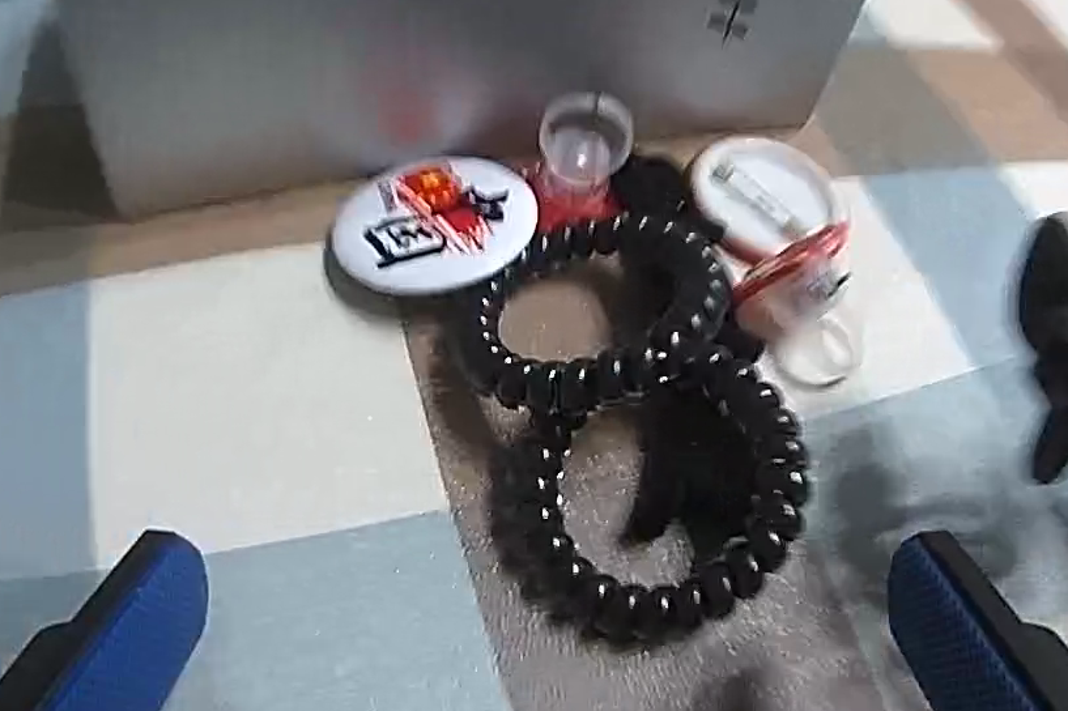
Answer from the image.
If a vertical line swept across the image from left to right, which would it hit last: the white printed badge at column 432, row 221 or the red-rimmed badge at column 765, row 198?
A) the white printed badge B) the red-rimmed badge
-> B
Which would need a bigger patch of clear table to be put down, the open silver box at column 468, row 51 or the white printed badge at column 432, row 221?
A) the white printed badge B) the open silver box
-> B
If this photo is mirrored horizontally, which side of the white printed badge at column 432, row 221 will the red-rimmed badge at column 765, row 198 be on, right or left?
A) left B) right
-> A
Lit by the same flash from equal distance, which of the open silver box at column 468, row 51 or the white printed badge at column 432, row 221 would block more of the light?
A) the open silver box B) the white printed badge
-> A
